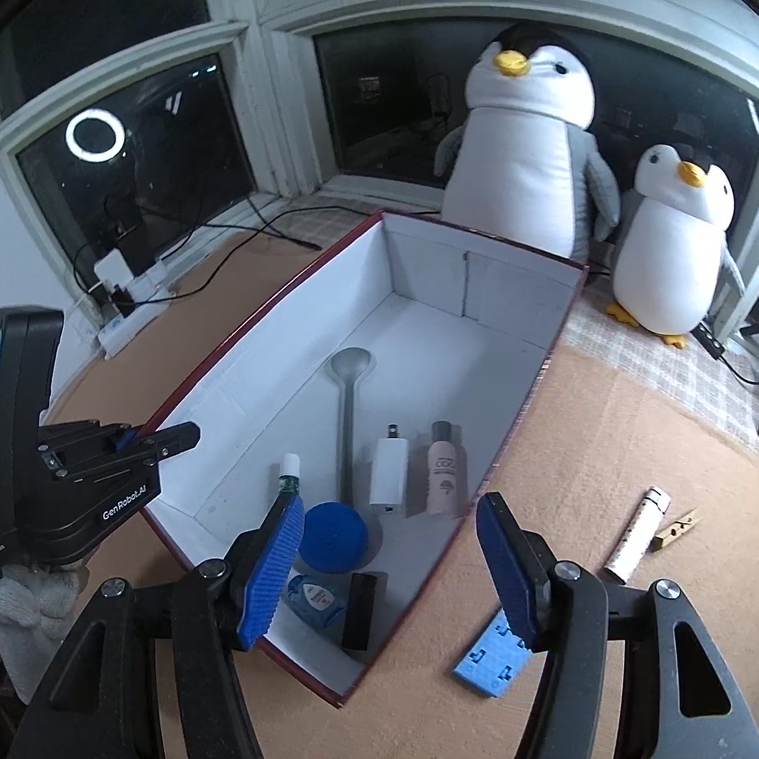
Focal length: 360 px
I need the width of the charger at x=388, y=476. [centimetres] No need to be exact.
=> 2cm.
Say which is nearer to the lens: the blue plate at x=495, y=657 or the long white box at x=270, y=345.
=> The blue plate.
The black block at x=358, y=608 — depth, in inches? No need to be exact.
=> 8in.
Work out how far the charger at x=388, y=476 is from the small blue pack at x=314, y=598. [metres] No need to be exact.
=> 0.09m.
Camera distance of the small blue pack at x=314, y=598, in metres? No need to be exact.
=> 0.20m.
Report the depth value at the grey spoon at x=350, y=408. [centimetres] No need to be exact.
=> 30cm.
